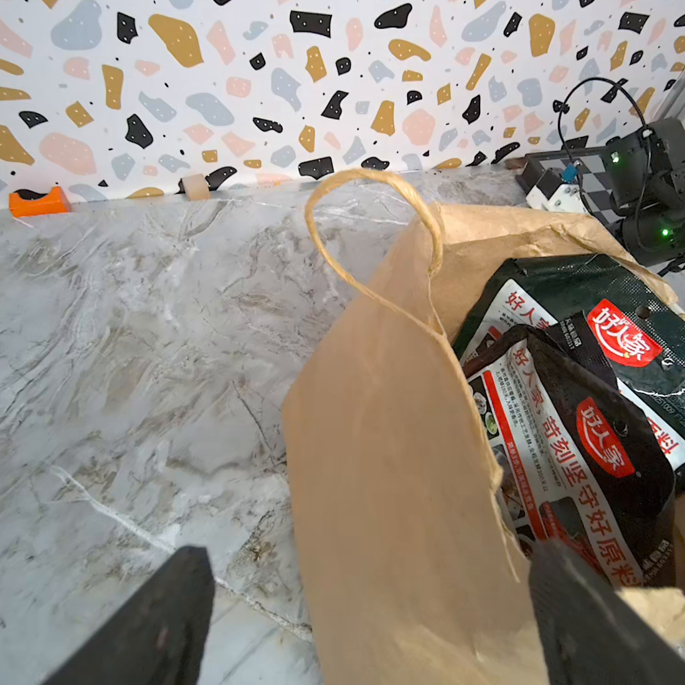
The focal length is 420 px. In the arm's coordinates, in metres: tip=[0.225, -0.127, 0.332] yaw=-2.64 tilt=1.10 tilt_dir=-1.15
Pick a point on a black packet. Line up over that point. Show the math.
Black packet: pixel (673, 369)
Spot straight below the gripper: (327, 619)
Gap right in the picture ≈ 0.209 m
Gap up in the picture ≈ 0.121 m
Picture right, in the arm's axes = (cos(yaw), sin(yaw)) = (cos(-2.64), sin(-2.64)) = (-0.877, -0.481)
Picture up, in the arm's axes = (-sin(yaw), cos(yaw)) = (0.481, -0.877)
Move = gap right * picture right + gap up * picture up = 0.209 * (-0.877, -0.481) + 0.121 * (0.481, -0.877) = (-0.125, -0.207) m
Target = tip + move = (0.225, -0.127) + (-0.125, -0.207) = (0.100, -0.334) m
Distance to move = sqrt((-0.125)^2 + (-0.207)^2) = 0.242 m
Lined up already (within 0.02 m)? 0.242 >= 0.02, so no
